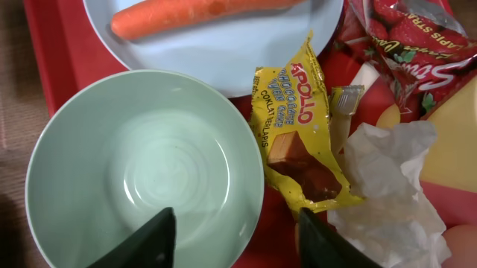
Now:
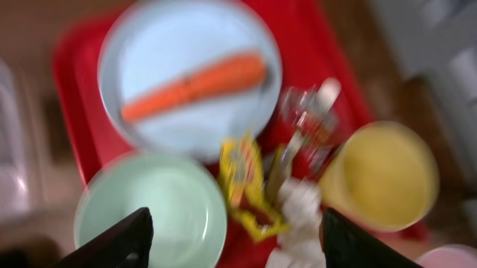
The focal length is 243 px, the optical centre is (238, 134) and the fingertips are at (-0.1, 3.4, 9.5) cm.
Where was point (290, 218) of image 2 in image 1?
[364, 185]
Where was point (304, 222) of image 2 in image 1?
[391, 192]
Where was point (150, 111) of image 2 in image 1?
[153, 24]
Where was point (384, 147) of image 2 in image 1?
out of view
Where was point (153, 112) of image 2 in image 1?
[158, 26]
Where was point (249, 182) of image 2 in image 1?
[304, 122]
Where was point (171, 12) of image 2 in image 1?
out of view
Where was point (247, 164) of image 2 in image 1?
[301, 94]
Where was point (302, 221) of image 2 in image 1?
[389, 190]
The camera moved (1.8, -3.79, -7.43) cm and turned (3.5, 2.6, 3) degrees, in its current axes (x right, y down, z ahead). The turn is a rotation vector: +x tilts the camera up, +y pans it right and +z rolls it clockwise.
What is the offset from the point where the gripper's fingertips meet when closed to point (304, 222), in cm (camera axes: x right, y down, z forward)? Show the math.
Same point in image 1: (391, 192)
Lens distortion: small
With the camera's turn undone = (391, 192) rotated by (-3.5, -2.6, -3) degrees = (381, 198)
Parallax in x = 381 - 304 = 77 px
Pixels from centre = 381 - 238 = 143 px
Depth = (focal length · move right - pixels from centre · move ahead) / parallax = (243 · 1.8 - 143 · (-7.43)) / 77 = (437.4 - (-1062.49)) / 77 = 1499.89 / 77 = 19.5 cm
Right of the camera = (x - centre x) · depth / focal length = (304 - 238) · 19.5 / 243 = 5.3 cm
Down from the camera = (y - centre y) · depth / focal length = (222 - 134) · 19.5 / 243 = 7.1 cm
Offset = (right, down, depth) - fingertips = (5.3, 7.1, 19.5) - (-0.1, 3.4, 9.5) = (5.4, 3.7, 10.0) cm
Would closing now pinch that exact spot? no
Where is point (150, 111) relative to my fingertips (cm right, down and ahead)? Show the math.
Same point in image 1: (153, 24)
Lens distortion: small
With the camera's turn undone = (153, 24) rotated by (-3.5, -2.6, -3) degrees = (137, 44)
Parallax in y = 44 - 111 = -67 px
Pixels from centre = 44 - 134 = -90 px
Depth = (focal length · move down - pixels from centre · move ahead) / parallax = (243 · (-3.79) - (-90) · (-7.43)) / (-67) = (-920.97 - 668.7) / (-67) = -1589.67 / (-67) = 23.7 cm
Right of the camera = (x - centre x) · depth / focal length = (150 - 238) · 23.7 / 243 = -8.6 cm
Down from the camera = (y - centre y) · depth / focal length = (111 - 134) · 23.7 / 243 = -2.2 cm
Offset = (right, down, depth) - fingertips = (-8.6, -2.2, 23.7) - (-0.1, 3.4, 9.5) = (-8.5, -5.6, 14.2) cm
Would closing now pinch that exact spot? no
